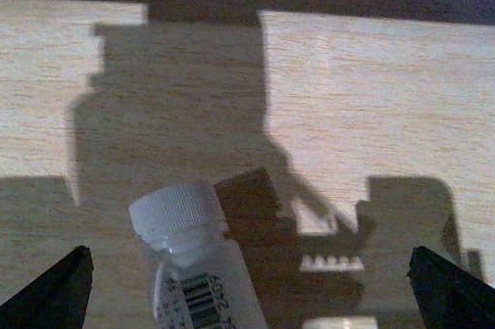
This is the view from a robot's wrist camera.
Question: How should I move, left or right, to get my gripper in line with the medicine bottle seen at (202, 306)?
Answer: left

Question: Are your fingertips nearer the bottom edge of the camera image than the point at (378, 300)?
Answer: no

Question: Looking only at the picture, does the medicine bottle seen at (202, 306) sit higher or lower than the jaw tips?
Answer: lower

